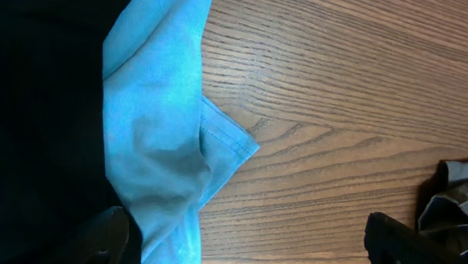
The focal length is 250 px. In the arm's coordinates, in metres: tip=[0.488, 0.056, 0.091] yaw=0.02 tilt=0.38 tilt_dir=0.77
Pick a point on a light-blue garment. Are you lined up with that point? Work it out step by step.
Light-blue garment: pixel (178, 146)
Going straight down, the gripper lands at: (211, 155)
Offset right in the image: about -0.023 m
Offset up in the image: about 0.009 m
Image right, in the arm's axes = (cos(yaw), sin(yaw)) = (cos(0.02), sin(0.02)) = (1.000, 0.020)
Image up, in the arm's axes = (-sin(yaw), cos(yaw)) = (-0.020, 1.000)
Move = offset right * image right + offset up * image up = -0.023 * (1.000, 0.020) + 0.009 * (-0.020, 1.000) = (-0.023, 0.009) m
New position = tip + move = (0.488, 0.056) + (-0.023, 0.009) = (0.465, 0.065) m
Distance to move = sqrt((-0.023)^2 + 0.009^2) = 0.025 m
Lined up (within 0.02 m)? 0.025 >= 0.02, so no
